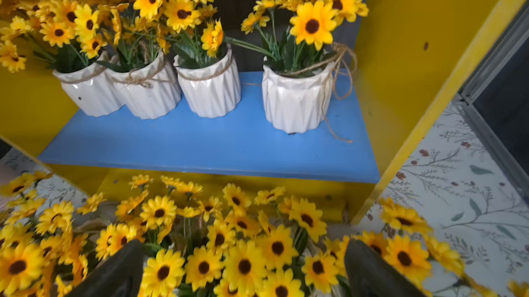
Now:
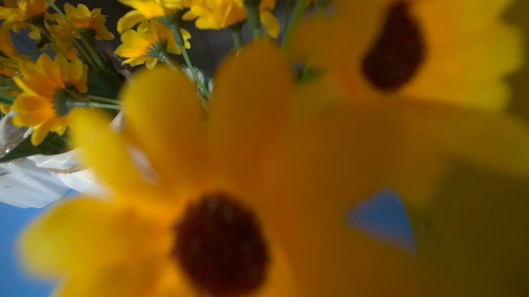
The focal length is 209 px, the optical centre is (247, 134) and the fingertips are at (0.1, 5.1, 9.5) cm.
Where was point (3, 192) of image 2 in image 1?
[145, 101]
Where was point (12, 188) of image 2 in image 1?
[150, 98]
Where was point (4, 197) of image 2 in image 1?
[141, 106]
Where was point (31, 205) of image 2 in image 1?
[151, 116]
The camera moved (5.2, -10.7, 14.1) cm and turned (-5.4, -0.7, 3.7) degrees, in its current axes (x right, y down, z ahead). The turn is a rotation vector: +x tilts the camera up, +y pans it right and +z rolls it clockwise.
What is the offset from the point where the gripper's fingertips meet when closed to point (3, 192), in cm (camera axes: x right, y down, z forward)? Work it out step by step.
In image 1: (145, 101)
Lens distortion: small
Without the rotation = (145, 101) rotated by (5.4, 0.7, -3.7) degrees = (144, 87)
Disparity in x = 144 - 3 = 141 px
Pixels from centre = 144 - 247 = -103 px
Depth = (focal length * move right - pixels from centre * move ahead) / disparity = (209 * 5.2 - (-103) * 14.1) / 141 = (1086.8 - (-1452.3)) / 141 = 2539.1 / 141 = 18.0 cm
Right of the camera ≈ -21.0 cm
Down from the camera ≈ 4.8 cm
From the fingertips = (right, down, depth) - fingertips = (-21.0, 4.8, 18.0) - (0.1, 5.1, 9.5) = (-21.1, -0.3, 8.5) cm
Between the fingers? no
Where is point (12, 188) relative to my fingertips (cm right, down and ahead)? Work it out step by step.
In image 1: (150, 98)
Lens distortion: small
Without the rotation = (150, 98) rotated by (5.4, 0.7, -3.7) degrees = (148, 84)
Disparity in x = 148 - 12 = 136 px
Pixels from centre = 148 - 247 = -99 px
Depth = (focal length * move right - pixels from centre * move ahead) / disparity = (209 * 5.2 - (-99) * 14.1) / 136 = (1086.8 - (-1395.9)) / 136 = 2482.7 / 136 = 18.3 cm
Right of the camera ≈ -20.6 cm
Down from the camera ≈ 4.5 cm
From the fingertips = (right, down, depth) - fingertips = (-20.6, 4.5, 18.3) - (0.1, 5.1, 9.5) = (-20.7, -0.6, 8.8) cm
Between the fingers? no
